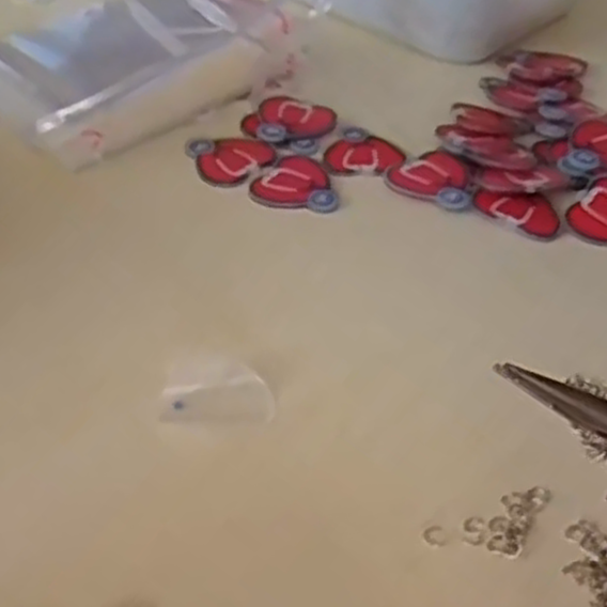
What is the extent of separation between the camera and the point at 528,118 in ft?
1.790

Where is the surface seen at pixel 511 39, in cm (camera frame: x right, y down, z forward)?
(15.1, -19.3, 60.4)

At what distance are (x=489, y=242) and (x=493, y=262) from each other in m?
0.017

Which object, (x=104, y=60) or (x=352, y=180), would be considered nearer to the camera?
(x=352, y=180)

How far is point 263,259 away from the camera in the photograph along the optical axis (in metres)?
0.445

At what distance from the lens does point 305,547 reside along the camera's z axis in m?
0.319

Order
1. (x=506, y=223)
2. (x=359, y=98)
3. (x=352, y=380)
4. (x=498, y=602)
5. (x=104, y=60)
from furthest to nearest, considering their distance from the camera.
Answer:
(x=104, y=60), (x=359, y=98), (x=506, y=223), (x=352, y=380), (x=498, y=602)

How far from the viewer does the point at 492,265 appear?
1.439 feet

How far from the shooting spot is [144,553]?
12.35 inches

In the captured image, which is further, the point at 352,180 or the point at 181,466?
the point at 352,180

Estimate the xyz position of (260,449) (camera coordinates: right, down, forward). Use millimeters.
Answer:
(-18, 62, 349)

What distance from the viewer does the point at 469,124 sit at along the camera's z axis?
52.8cm

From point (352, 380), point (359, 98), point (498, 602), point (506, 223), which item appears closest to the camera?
point (498, 602)

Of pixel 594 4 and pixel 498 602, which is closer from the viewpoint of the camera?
pixel 498 602

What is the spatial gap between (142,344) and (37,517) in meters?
0.100

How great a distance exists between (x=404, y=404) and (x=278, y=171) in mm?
186

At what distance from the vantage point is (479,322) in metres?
0.410

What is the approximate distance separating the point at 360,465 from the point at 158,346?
113mm

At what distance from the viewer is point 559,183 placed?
48.3 centimetres

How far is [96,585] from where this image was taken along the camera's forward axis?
30.1cm

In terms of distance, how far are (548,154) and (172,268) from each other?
0.250m

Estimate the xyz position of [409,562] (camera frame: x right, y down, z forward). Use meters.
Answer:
(0.041, 0.099, 0.315)

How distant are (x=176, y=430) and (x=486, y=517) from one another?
0.134 m
